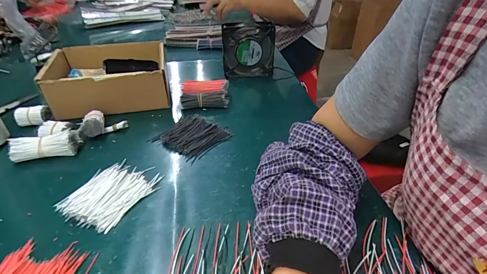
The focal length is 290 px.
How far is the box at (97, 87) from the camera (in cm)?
61.3
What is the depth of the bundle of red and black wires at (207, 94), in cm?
60.4
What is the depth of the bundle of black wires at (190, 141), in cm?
50.6
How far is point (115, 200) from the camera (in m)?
0.393
